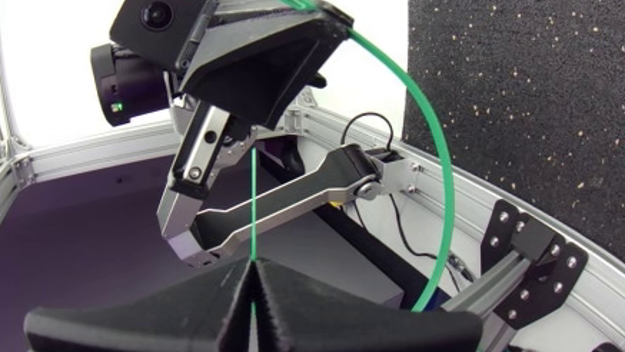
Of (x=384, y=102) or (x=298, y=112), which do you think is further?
(x=298, y=112)

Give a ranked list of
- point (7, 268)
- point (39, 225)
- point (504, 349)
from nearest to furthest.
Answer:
point (504, 349) < point (7, 268) < point (39, 225)

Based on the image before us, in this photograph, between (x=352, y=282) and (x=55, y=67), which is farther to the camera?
(x=352, y=282)

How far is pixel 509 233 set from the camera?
1.213 feet

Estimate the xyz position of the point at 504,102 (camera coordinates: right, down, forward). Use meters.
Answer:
(0.263, -0.097, 0.378)

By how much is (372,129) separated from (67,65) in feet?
2.204

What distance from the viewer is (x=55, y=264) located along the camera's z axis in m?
1.514

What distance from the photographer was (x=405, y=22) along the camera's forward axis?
503 mm

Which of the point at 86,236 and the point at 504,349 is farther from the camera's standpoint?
the point at 86,236

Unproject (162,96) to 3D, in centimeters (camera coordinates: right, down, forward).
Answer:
(-10.6, -5.8, 21.0)

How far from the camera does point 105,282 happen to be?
4.918 ft

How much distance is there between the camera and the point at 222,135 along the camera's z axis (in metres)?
0.159

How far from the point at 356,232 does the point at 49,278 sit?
194.4 cm

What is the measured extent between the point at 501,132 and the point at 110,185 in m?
2.948

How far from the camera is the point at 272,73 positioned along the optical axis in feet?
0.455

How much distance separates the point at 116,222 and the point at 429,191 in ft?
7.285

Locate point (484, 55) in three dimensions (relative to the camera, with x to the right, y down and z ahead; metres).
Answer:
(0.244, -0.164, 0.385)

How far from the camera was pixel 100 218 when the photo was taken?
2036mm

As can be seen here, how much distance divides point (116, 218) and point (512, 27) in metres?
2.490

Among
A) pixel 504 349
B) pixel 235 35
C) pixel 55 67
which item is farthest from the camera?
pixel 55 67

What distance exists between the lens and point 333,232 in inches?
87.11

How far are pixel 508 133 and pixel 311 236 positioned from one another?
1.858m

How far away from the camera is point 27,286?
1283 mm
